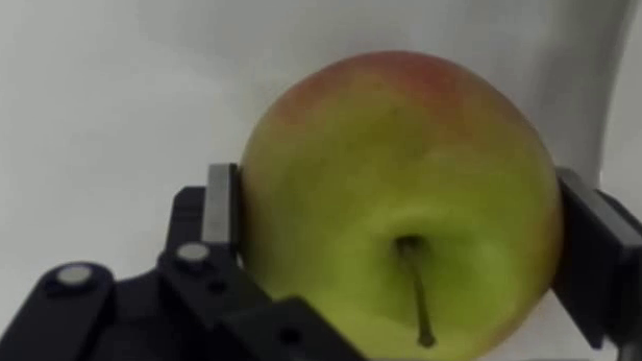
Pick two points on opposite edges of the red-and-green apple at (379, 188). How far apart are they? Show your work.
Actual size ≈ 6.7 cm
Endpoints: (264, 115), (544, 294)
Size in pixels = sqrt((544 - 264)^2 + (294 - 115)^2) = 332 px
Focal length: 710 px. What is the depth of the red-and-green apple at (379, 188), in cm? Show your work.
Distance = focal length * actual size / size in pixels = 710 * 6.7 / 332 = 14.3 cm
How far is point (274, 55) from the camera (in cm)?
18.4
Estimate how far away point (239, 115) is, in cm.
18.8
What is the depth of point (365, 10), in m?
0.182
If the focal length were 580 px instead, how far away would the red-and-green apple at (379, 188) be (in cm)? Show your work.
Distance = focal length * actual size / size in pixels = 580 * 6.7 / 332 = 11.7 cm
